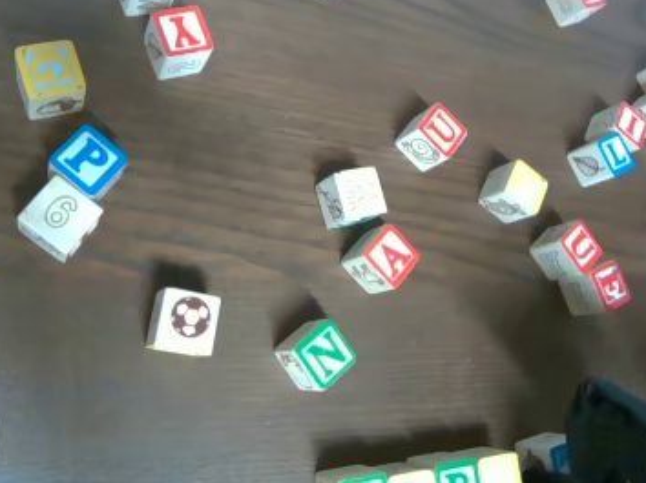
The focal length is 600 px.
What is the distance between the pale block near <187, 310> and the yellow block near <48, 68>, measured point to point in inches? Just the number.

5.8

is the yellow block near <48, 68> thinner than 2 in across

yes

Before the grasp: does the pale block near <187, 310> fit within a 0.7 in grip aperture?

no

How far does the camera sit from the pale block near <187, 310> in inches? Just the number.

12.0

